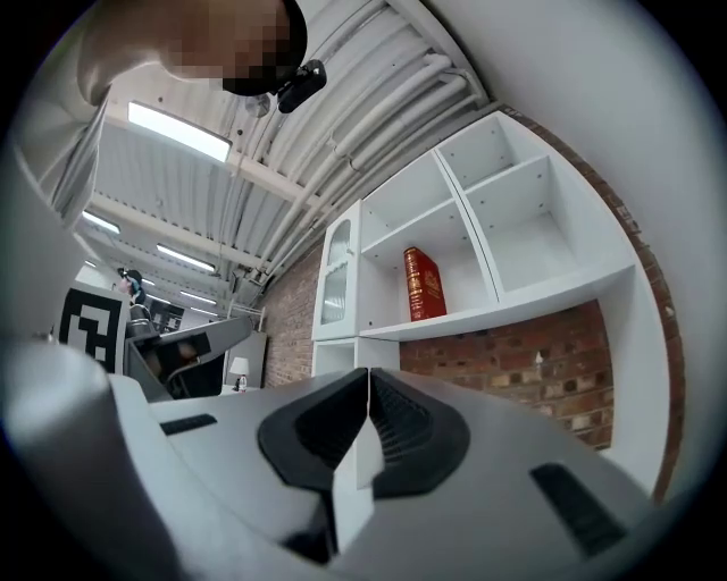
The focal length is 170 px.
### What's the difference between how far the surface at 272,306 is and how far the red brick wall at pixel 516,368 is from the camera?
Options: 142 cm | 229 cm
229 cm

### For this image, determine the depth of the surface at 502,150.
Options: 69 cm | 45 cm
45 cm

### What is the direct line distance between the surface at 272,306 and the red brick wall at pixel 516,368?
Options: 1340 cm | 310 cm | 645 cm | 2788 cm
310 cm

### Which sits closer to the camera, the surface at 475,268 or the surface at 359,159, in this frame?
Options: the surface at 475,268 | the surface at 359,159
the surface at 475,268

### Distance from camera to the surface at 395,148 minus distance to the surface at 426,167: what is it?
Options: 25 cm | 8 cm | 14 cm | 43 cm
43 cm

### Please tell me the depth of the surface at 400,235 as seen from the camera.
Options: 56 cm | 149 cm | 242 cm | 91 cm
56 cm

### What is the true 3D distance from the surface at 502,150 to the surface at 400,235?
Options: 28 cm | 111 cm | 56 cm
56 cm

